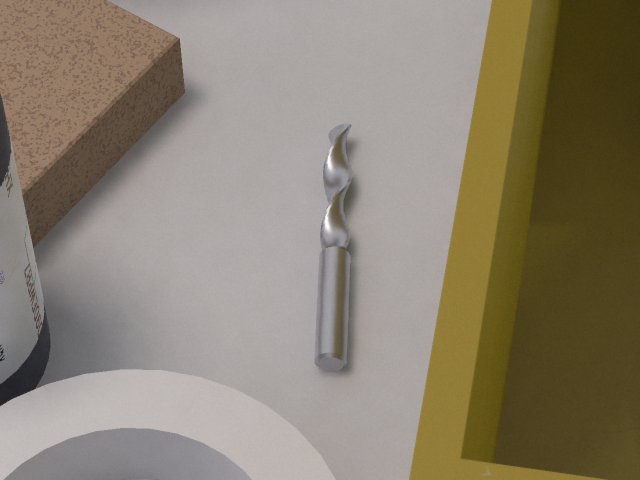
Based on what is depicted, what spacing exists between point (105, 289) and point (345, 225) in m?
0.068

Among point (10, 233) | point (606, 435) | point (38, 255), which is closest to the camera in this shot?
point (10, 233)

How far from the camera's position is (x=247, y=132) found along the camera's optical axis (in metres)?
0.591

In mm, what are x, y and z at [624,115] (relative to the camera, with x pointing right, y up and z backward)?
(87, 36, -589)

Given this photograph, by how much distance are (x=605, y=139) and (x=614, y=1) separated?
0.054 meters

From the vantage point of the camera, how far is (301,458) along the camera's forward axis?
1.628ft

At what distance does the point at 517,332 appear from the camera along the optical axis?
0.543 m

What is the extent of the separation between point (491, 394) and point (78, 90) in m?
0.214

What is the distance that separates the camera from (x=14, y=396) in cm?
53.0

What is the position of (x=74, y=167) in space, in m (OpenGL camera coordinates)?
(-0.067, 0.020, -0.564)

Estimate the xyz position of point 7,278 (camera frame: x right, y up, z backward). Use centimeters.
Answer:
(-7.6, -0.9, -49.8)

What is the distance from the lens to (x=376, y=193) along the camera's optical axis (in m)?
0.576

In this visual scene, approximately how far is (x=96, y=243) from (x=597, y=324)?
0.139 metres

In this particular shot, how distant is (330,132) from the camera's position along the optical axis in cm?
58.5

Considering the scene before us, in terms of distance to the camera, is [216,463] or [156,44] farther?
[156,44]

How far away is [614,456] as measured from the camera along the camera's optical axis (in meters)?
0.520

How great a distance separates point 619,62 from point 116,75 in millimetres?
147

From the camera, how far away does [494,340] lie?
1.186 ft

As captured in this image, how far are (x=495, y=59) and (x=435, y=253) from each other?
0.837ft

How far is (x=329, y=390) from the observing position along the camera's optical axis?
537 millimetres

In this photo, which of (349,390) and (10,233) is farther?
(349,390)

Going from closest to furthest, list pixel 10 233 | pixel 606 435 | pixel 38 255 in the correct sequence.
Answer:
pixel 10 233 → pixel 606 435 → pixel 38 255
